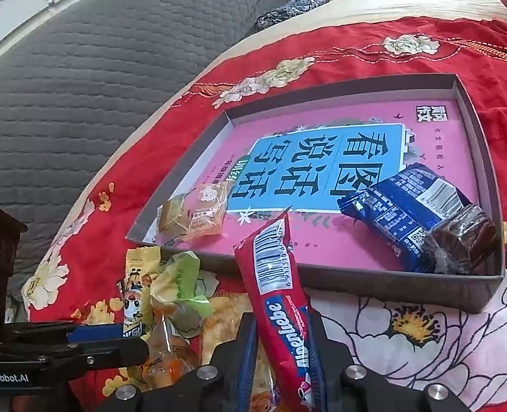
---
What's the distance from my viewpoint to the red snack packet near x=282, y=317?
10.3 cm
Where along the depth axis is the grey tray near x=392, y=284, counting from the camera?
11.0 cm
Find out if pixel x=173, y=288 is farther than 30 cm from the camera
No
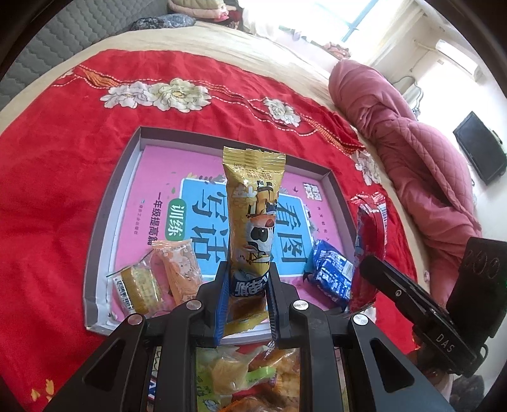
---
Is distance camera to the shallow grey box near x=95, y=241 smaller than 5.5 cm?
No
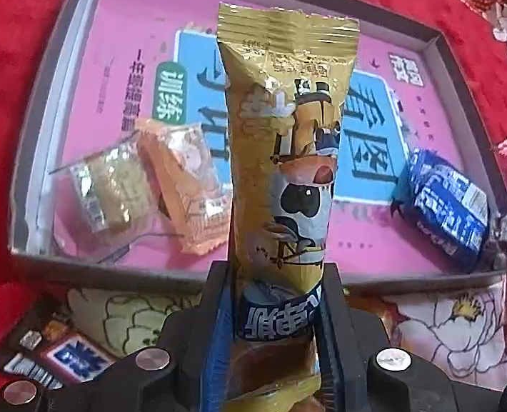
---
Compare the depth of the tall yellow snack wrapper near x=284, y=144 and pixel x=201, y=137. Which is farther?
Pixel x=201, y=137
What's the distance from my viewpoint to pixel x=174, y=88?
25.2 cm
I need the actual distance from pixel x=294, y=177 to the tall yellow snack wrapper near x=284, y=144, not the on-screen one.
0.8 cm
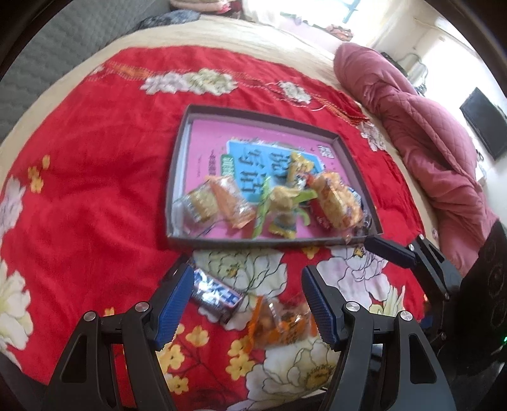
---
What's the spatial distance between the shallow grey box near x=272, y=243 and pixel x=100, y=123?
32.1 cm
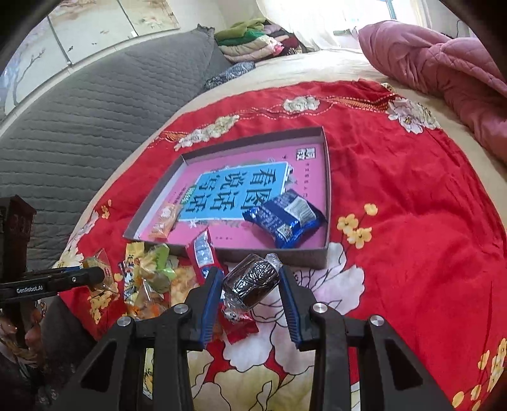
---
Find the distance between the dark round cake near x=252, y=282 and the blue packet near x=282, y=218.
9.6 cm
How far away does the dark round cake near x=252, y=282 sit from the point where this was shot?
10.9 cm
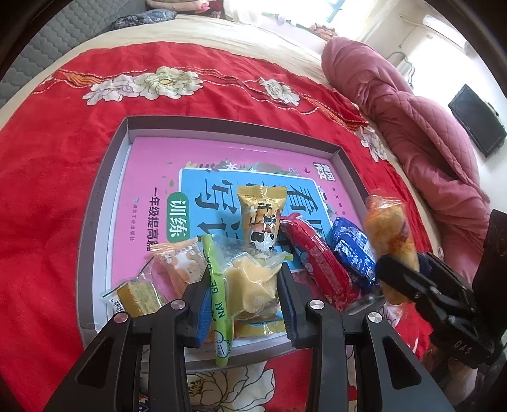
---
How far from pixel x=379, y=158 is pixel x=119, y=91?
57.5 cm
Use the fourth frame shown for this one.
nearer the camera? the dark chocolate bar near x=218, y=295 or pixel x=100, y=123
The dark chocolate bar near x=218, y=295
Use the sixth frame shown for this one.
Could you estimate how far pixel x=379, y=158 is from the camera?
40.7 cm
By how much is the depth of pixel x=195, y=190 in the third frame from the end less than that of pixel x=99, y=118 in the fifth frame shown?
36.2 cm
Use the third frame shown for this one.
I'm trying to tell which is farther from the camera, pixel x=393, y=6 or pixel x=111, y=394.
Pixel x=393, y=6
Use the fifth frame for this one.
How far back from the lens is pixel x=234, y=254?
18.9 cm
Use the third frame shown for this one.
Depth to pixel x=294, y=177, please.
9.8 cm
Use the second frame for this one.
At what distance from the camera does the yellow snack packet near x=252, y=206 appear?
9.6 cm
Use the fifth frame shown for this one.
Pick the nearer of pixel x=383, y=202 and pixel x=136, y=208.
Pixel x=383, y=202
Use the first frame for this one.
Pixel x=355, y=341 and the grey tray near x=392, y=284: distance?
3.8 cm
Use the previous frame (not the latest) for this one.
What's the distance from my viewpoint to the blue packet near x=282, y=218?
19.2 cm
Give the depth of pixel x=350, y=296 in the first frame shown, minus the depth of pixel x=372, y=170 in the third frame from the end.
-24.9 cm
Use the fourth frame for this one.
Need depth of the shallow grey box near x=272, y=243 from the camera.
20.2 cm
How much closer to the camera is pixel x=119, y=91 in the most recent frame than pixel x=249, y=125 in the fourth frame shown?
11.0 cm
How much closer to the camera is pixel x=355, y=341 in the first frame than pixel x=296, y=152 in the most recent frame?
14.2 cm
